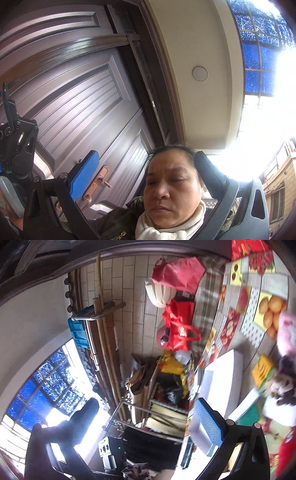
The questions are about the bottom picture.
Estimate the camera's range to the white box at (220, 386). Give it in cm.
34.4
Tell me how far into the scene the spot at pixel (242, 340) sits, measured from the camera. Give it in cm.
25.0
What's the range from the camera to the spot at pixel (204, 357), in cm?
66.3
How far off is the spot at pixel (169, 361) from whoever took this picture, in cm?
113.2
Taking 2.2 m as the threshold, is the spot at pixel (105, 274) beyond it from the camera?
No.
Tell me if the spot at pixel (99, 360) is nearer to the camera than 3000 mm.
Yes.
